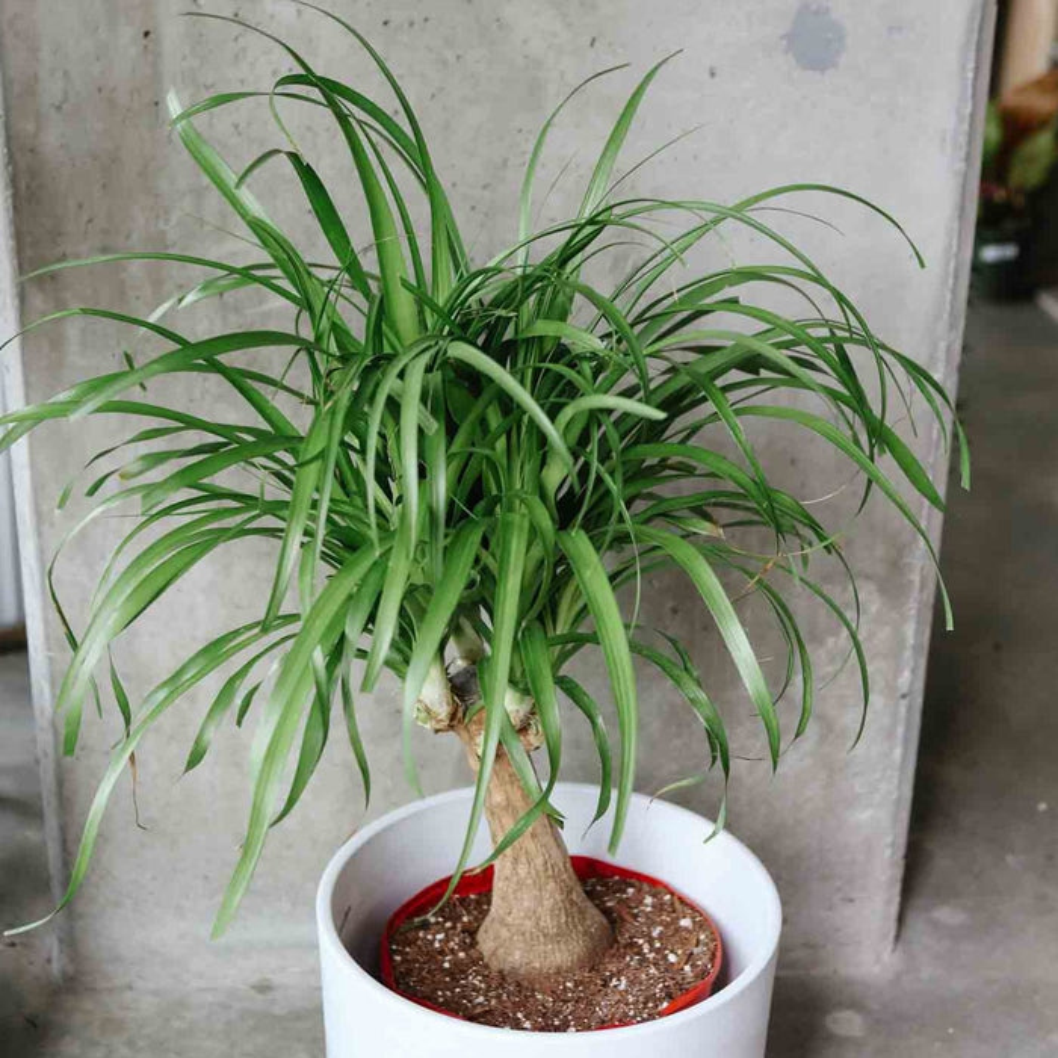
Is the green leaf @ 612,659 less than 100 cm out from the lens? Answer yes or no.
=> Yes.
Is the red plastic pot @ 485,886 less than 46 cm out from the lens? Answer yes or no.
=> No.
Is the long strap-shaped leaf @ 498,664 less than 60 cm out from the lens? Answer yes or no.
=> No.
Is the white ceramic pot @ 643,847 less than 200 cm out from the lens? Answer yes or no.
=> Yes.
